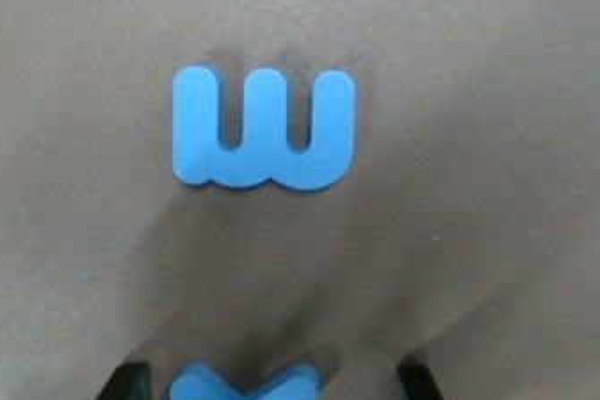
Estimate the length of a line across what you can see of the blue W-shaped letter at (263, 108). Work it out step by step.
Real span ~ 2.3 cm
Edge pixels: (261, 183), (265, 67)
Span in pixels = sqrt((265 - 261)**2 + (183 - 67)**2) = 116 px
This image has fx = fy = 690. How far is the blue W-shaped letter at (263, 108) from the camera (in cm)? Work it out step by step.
Distance = focal length * real span / span in pixels = 690 * 2.3 / 116 = 13.7 cm
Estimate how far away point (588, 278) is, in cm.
14.5
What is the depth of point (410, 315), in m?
0.147
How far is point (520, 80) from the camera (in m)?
0.141
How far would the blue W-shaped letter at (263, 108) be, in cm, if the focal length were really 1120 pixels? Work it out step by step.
Distance = focal length * real span / span in pixels = 1120 * 2.3 / 116 = 22.2 cm
